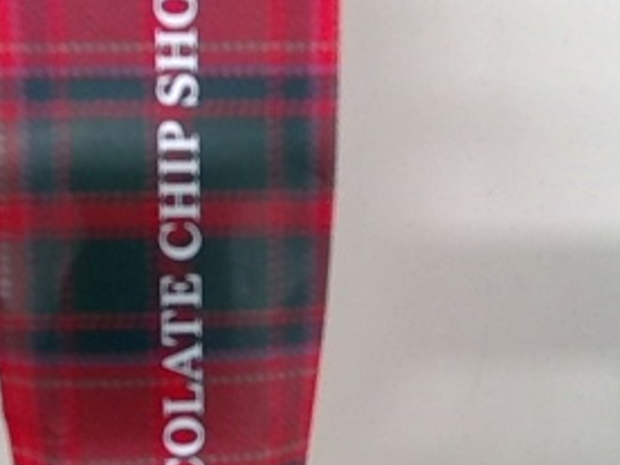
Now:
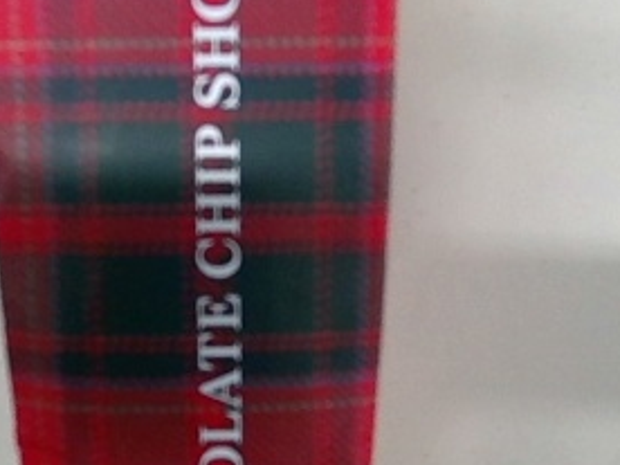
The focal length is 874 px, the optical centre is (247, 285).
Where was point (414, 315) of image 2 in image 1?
hidden
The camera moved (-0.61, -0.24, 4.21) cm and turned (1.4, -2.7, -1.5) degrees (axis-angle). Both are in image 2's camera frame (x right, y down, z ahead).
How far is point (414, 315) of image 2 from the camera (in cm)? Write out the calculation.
Match in image 1: hidden, so can't triangulate
Estimated depth ≈ 17.3 cm
